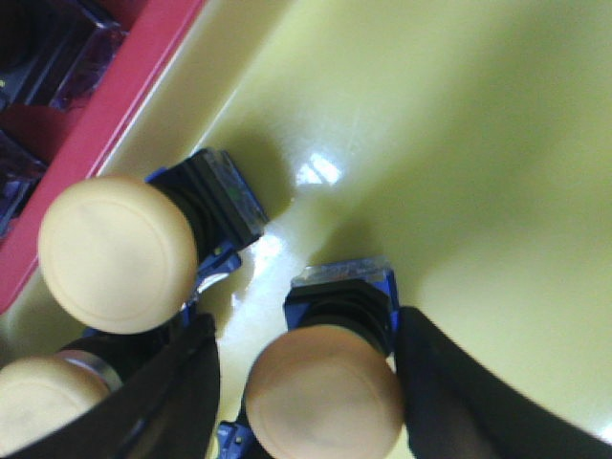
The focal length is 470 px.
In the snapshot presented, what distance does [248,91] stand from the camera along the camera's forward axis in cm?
17.4

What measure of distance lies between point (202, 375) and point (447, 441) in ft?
0.16

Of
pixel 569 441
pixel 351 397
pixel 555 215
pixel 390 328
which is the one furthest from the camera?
pixel 555 215

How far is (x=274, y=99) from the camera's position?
0.568 ft

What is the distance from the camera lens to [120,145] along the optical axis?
0.15 metres

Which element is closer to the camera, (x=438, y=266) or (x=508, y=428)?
(x=508, y=428)

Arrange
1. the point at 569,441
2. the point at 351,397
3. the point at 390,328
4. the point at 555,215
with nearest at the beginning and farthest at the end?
the point at 569,441 < the point at 351,397 < the point at 390,328 < the point at 555,215

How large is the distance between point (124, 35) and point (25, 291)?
9.8 centimetres

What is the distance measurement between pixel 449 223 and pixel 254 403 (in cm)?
10.2

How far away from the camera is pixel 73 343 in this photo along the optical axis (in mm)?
142

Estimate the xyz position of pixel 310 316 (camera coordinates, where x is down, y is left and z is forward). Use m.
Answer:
(0.028, -0.002, 0.136)

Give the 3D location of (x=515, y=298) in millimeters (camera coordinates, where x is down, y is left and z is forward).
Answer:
(30, -78, 175)

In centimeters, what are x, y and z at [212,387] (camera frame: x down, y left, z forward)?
(3.7, 2.0, 10.4)

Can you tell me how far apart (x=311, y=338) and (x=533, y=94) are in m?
0.12

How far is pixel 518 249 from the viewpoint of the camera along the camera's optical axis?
17.1cm

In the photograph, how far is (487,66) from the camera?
0.528 feet

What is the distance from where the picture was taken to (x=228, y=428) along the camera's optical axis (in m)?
0.16

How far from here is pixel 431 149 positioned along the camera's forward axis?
16.9 centimetres

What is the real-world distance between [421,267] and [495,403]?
0.345 feet

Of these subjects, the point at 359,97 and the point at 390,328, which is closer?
the point at 390,328

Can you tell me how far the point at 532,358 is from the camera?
0.585 ft

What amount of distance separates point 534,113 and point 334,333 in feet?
0.36
